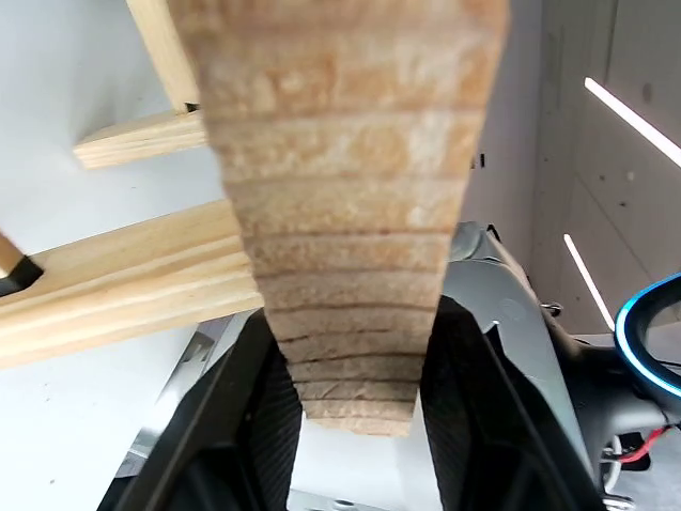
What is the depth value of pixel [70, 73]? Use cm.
roughly 26.9 cm
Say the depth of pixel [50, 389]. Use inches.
roughly 8.6 in
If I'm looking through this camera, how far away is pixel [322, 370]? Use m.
roughly 0.067 m
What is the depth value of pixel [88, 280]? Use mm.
roughly 113 mm
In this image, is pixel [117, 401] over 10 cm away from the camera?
yes
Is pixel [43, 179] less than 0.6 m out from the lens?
yes
